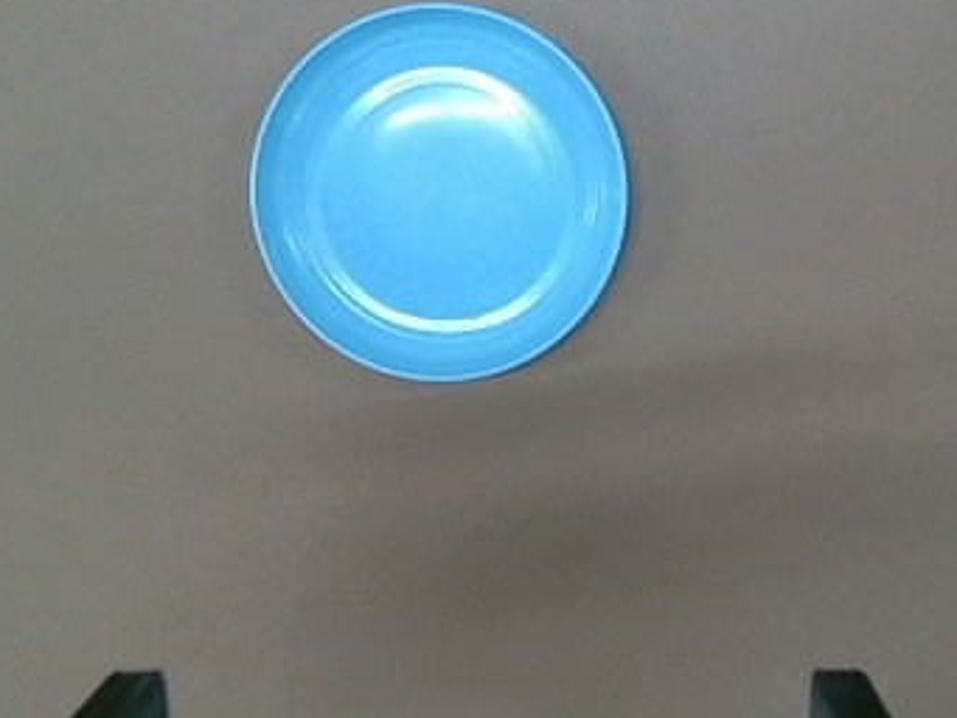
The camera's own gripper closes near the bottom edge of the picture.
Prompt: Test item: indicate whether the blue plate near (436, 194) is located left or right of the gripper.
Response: Left, judging by the image.

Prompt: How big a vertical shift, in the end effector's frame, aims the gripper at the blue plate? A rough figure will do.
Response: Offset is 73 mm up.

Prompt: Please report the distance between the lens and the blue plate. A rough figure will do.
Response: I'd say 587 mm.

